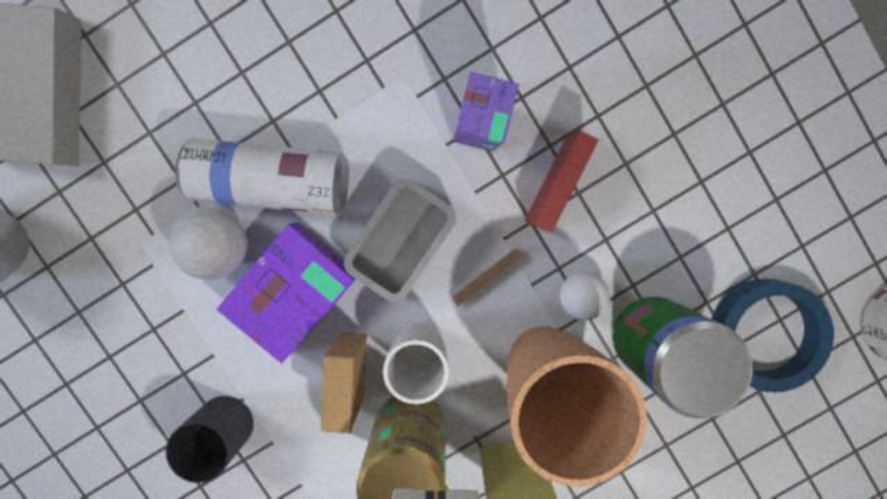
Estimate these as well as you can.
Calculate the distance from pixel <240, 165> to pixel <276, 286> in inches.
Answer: 4.1 inches.
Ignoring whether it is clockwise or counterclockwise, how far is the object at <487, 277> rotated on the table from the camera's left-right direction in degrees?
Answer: 38 deg.
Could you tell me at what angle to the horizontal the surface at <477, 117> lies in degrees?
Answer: 0 deg.
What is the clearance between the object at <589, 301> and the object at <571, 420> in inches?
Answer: 0.6 inches.
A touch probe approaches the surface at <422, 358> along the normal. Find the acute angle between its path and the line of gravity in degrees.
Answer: 1 deg.
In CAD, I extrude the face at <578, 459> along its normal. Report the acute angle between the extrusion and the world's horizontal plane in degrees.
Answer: 3 deg.
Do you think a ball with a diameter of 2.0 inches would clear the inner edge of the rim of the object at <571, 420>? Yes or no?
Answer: Yes.
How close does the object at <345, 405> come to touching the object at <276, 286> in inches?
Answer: 0.8 inches.
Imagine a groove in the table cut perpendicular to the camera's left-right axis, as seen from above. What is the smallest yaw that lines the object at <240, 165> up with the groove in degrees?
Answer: 85 deg.
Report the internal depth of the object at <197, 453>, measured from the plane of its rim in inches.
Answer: 2.2 inches.
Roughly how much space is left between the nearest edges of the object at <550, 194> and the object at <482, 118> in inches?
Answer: 2.1 inches.
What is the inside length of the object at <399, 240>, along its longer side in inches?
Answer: 3.3 inches.
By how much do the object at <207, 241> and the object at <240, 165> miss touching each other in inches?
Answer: 0.2 inches.
